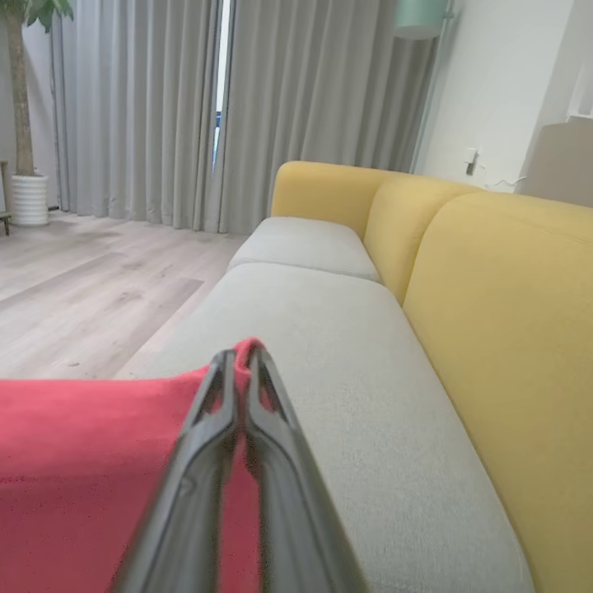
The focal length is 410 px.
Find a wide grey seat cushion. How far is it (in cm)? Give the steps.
Pixel: (277, 244)
Edges: (244, 242), (366, 252)
Apparent span = √((366 - 244)² + (252 - 242)²) = 122 px
True span ≈ 52.0 cm
Depth = focal length · true span / apparent span = 410 · 52.0 / 122 = 174.8 cm
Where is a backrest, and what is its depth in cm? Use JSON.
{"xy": [585, 310], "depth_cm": 48.0}
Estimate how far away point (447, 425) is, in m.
0.618
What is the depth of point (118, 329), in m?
1.587
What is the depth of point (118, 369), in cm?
131.9
